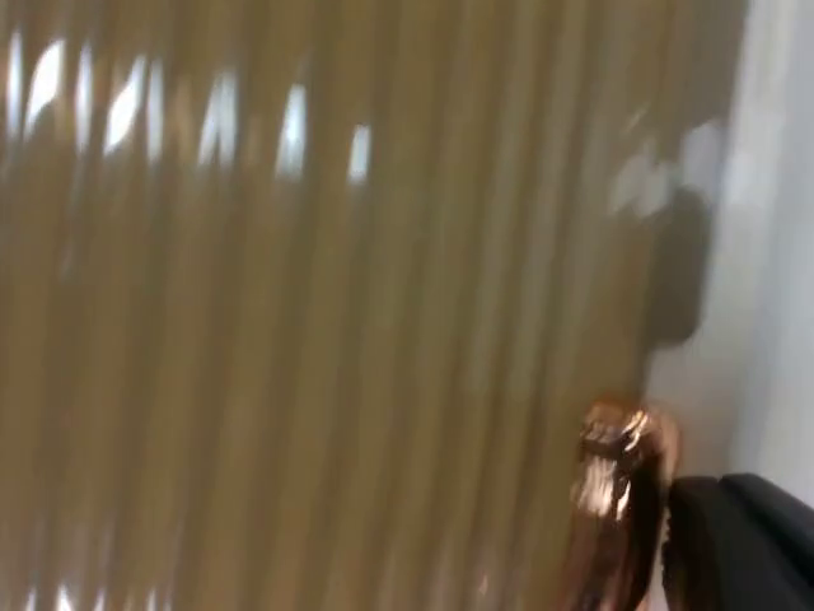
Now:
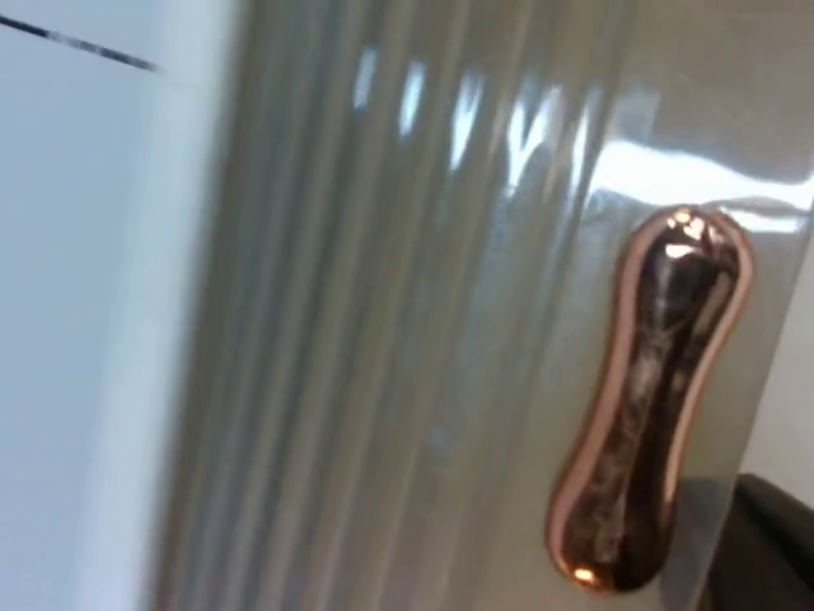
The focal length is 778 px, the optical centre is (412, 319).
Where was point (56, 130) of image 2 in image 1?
out of view
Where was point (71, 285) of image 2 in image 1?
out of view
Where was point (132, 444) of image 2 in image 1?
out of view
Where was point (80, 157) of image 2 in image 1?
out of view
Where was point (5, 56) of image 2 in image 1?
out of view
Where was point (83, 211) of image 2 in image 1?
out of view
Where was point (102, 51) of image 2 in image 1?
out of view
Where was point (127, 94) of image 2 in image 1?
out of view
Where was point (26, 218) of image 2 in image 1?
out of view
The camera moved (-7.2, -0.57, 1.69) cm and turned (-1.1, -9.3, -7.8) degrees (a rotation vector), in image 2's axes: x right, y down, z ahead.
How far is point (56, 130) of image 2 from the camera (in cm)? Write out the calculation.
In image 1: out of view, so can't triangulate
Depth by eye ≈ 29.2 cm
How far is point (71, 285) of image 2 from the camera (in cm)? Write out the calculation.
In image 1: out of view, so can't triangulate
Depth by eye ≈ 31.3 cm
